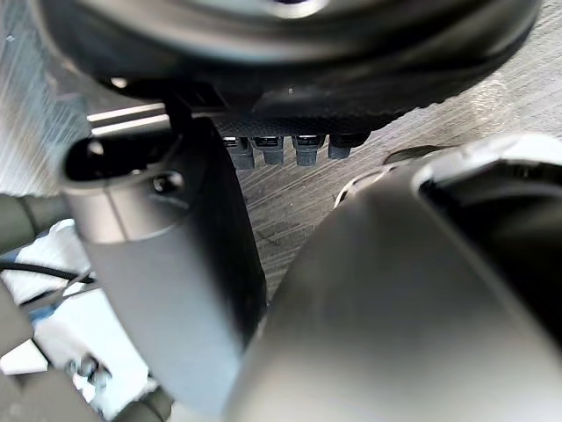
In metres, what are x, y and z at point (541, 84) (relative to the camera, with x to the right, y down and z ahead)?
(0.451, -0.236, 0.463)

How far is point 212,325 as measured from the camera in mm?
64

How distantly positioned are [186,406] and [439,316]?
0.236 feet

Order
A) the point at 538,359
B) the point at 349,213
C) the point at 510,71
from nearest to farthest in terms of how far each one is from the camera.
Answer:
the point at 538,359, the point at 349,213, the point at 510,71

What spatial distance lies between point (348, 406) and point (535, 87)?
25.87 inches

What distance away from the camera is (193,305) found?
0.06m

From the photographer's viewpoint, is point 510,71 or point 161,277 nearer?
point 161,277

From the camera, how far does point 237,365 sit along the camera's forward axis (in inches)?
2.70

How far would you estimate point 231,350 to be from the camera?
0.222 feet

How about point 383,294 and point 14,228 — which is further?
point 14,228

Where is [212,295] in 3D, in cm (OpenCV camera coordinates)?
(-1.8, 1.8, 6.2)

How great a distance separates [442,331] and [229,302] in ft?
0.16

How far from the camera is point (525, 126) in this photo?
49.4 centimetres

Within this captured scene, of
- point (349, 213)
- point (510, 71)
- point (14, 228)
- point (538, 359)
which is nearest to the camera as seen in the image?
point (538, 359)

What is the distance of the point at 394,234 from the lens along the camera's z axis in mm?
97

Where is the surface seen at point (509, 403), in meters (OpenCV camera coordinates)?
(0.040, 0.034, 0.048)

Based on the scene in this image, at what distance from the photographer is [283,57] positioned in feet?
0.15

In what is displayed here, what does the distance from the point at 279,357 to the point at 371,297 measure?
2.6 centimetres

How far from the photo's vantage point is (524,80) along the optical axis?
470 millimetres

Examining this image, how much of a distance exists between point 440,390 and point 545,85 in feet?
2.14

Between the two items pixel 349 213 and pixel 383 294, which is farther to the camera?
pixel 349 213

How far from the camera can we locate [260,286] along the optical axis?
0.08 m

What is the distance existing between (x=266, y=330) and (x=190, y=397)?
31 millimetres
